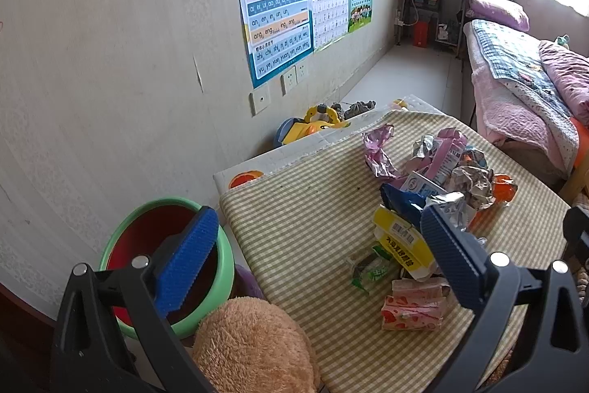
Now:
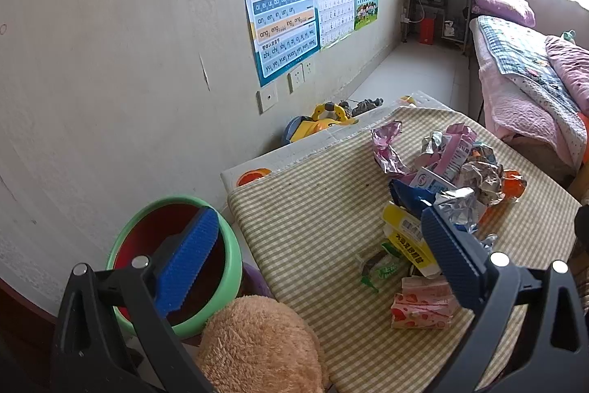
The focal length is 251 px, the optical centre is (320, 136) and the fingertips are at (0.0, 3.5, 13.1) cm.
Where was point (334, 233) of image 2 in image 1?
[326, 235]
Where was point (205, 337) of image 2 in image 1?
[199, 338]
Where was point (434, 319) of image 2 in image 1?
[425, 321]
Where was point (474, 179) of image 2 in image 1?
[465, 183]
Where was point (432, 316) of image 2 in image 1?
[422, 318]
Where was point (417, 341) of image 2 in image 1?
[408, 343]
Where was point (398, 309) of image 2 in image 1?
[388, 311]
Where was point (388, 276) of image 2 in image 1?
[379, 279]
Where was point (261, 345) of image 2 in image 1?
[254, 346]
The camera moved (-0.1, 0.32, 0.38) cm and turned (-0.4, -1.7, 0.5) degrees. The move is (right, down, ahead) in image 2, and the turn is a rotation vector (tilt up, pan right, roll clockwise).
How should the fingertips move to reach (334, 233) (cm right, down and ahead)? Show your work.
Same point in image 1: (326, 235)
Lens distortion: small
Corrected for the turn = (326, 235) rotated by (0.4, 1.7, -0.5) degrees = (334, 233)
Disparity in x = 334 - 334 = 0 px, too small to triangulate
Estimated depth: about 34.1 cm
Right of the camera: about 2.0 cm
Down from the camera: about 13.8 cm
Offset = (right, down, depth) - fingertips = (2.0, 13.8, 34.1) - (0.0, 3.5, 13.1) = (2.0, 10.3, 21.0) cm
Between the fingers? no
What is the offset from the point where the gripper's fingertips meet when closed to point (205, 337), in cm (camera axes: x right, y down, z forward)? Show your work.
Same point in image 1: (199, 338)
Lens distortion: too large to triangulate
Estimated depth: about 17.5 cm
Right of the camera: about -11.9 cm
Down from the camera: about 20.8 cm
Offset = (right, down, depth) - fingertips = (-11.9, 20.8, 17.5) - (0.0, 3.5, 13.1) = (-11.9, 17.3, 4.4) cm
Between the fingers? no
